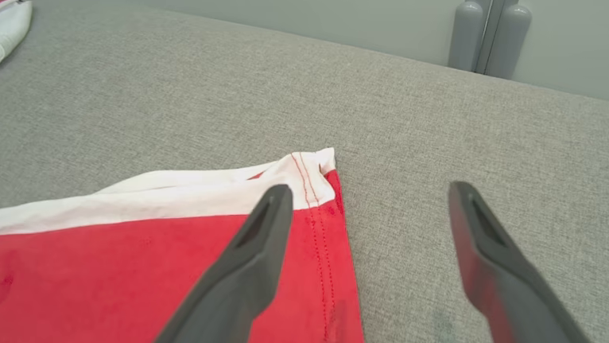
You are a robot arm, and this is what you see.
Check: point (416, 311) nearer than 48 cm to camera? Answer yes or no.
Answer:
yes
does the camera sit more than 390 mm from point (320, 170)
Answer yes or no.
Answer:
no
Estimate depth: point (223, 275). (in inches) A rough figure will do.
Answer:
3 in, roughly.
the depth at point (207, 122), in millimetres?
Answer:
That's 296 mm.
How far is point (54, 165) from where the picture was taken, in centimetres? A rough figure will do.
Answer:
That's 29 cm.
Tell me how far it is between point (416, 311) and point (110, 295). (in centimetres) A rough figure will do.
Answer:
About 16 cm.
